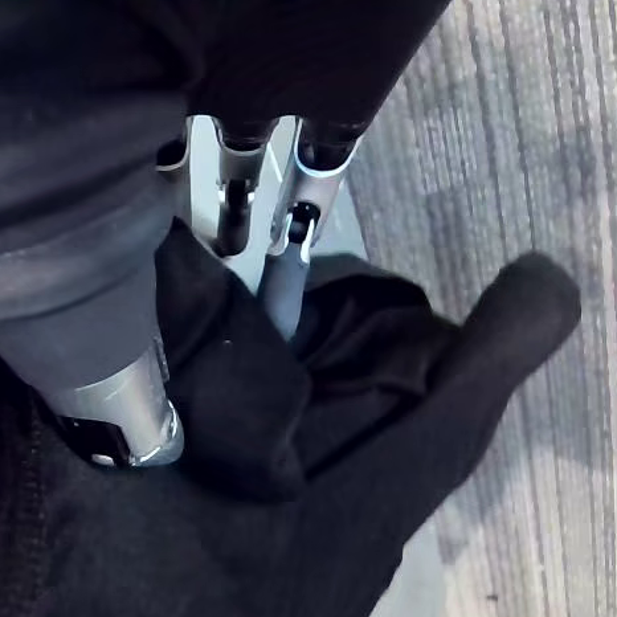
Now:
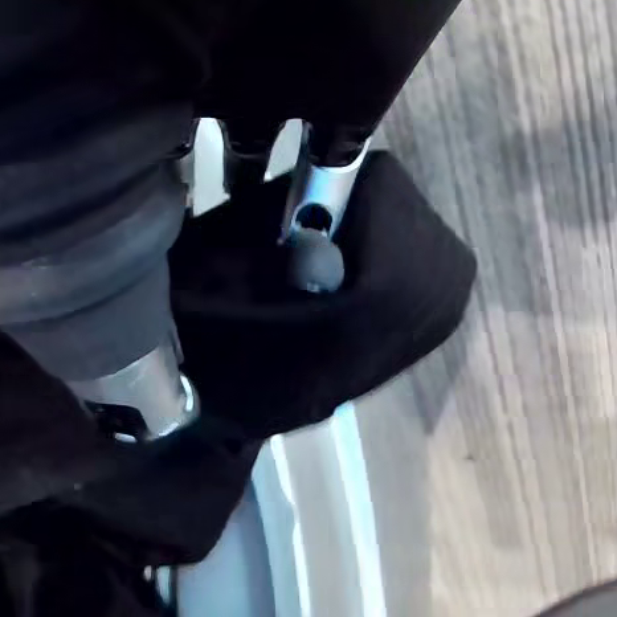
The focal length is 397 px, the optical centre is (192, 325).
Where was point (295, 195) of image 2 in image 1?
on the gripper
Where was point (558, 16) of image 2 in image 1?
out of view
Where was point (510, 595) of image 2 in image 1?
out of view
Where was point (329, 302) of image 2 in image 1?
moved
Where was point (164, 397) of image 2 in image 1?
on the gripper
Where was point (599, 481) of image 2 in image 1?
out of view
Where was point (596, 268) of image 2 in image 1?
out of view
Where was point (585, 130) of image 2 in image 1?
out of view
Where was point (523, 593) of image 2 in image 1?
out of view
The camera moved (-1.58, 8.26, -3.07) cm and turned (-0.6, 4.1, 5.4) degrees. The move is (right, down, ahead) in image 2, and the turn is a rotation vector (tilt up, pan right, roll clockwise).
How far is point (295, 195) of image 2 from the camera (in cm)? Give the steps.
In image 1: it moves with the camera, so can't triangulate
Estimated depth ≈ 10.4 cm
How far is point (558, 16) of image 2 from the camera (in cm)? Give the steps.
In image 1: out of view, so can't triangulate
Estimated depth ≈ 24.5 cm
